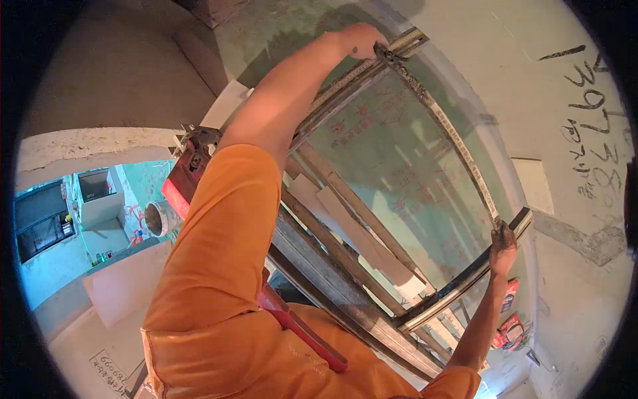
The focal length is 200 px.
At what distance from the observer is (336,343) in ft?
1.26

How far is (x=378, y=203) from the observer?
1.30 metres

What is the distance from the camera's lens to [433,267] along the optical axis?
4.547ft

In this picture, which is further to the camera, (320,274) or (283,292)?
(283,292)

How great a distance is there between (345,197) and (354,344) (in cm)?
36.7

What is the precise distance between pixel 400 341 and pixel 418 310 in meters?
0.13

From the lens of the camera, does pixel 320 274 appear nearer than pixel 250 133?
No

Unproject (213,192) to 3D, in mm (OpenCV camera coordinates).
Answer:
(-103, -14, 165)

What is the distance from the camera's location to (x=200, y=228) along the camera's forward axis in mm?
148

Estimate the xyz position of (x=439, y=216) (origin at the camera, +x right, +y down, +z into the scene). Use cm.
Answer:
(78.3, 5.9, 128.3)

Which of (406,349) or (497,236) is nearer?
(497,236)

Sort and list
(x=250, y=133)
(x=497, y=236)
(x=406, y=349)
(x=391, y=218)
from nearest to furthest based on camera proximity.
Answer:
(x=250, y=133) < (x=497, y=236) < (x=406, y=349) < (x=391, y=218)

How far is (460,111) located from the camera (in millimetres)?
1127

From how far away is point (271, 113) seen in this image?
0.671 ft

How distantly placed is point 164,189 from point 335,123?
112.8cm

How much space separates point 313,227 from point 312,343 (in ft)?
0.99

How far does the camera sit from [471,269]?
0.50 meters

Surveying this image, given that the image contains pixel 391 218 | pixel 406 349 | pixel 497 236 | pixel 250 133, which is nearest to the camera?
pixel 250 133

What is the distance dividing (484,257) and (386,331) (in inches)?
15.34

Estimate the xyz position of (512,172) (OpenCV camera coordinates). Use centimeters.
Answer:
(128.8, -24.5, 96.5)

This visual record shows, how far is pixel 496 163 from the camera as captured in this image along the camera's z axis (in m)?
1.10

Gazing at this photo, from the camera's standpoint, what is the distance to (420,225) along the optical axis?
1.31 m

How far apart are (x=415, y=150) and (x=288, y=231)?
1035 mm
